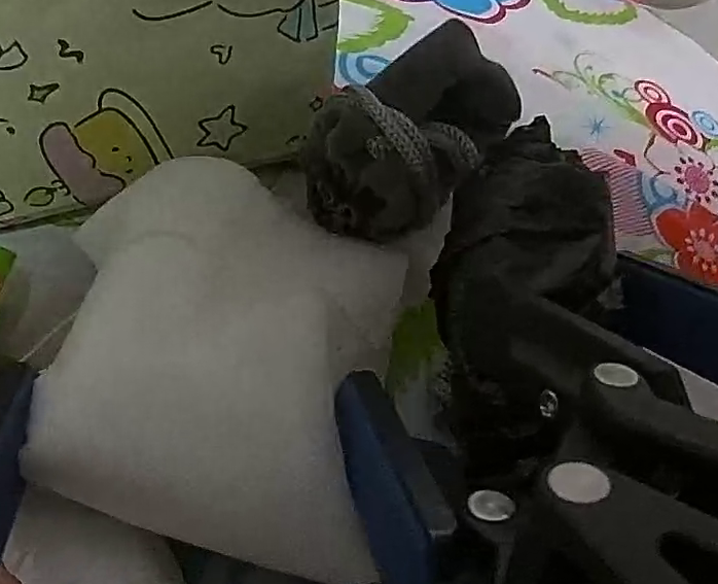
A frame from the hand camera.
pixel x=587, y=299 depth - 12.7 cm
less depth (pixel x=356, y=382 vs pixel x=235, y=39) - pixel x=356, y=382
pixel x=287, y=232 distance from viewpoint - 13.1 cm
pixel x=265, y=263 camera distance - 12.3 cm
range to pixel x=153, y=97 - 14.4 cm
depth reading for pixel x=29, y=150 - 13.9 cm
